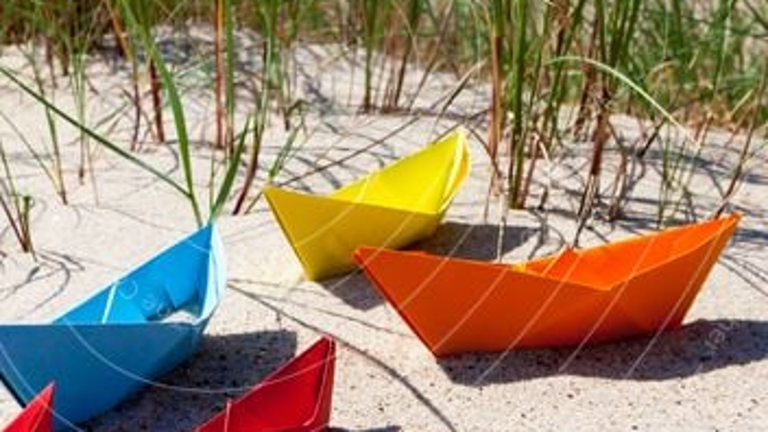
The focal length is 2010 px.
* **real distance the yellow paper boat @ (372, 208) to the paper boat @ (550, 293):** 159 millimeters.
* **lens-to-blue paper boat @ (112, 332) distance:** 1064 millimeters.
* **range to the paper boat @ (550, 293):** 1077 millimeters.
